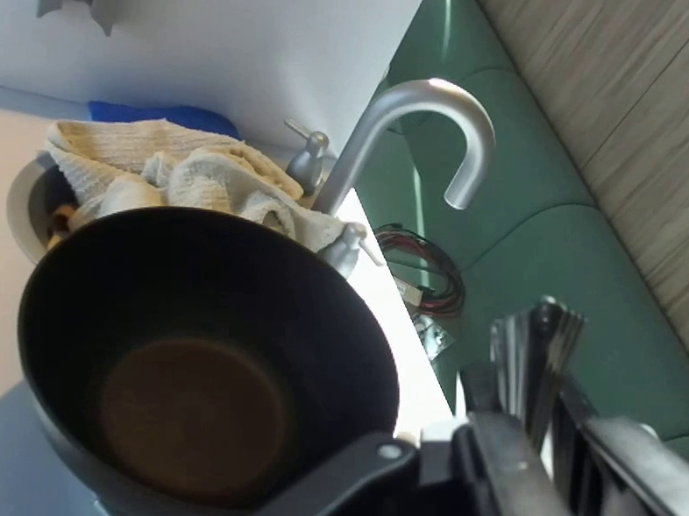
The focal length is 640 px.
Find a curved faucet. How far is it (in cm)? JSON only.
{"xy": [429, 95], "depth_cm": 41.8}
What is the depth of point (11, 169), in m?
0.414
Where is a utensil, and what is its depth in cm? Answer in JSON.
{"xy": [208, 360], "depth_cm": 34.8}
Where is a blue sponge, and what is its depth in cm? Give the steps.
Position in the image: (106, 112)
Edge pixels: (88, 107), (233, 125)
Apparent size = √((233 − 88)² + (125 − 107)²) = 146 px
Actual size ≈ 10.6 cm
Distance = focal length × actual size / apparent size = 640 × 10.6 / 146 = 46.5 cm
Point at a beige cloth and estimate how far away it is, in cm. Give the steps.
Position in the image: (149, 163)
Edge pixels: (60, 169), (301, 191)
Apparent size = √((301 − 60)² + (191 − 169)²) = 242 px
Actual size ≈ 16.1 cm
Distance = focal length × actual size / apparent size = 640 × 16.1 / 242 = 42.6 cm
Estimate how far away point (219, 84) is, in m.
0.512
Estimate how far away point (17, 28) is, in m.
0.433
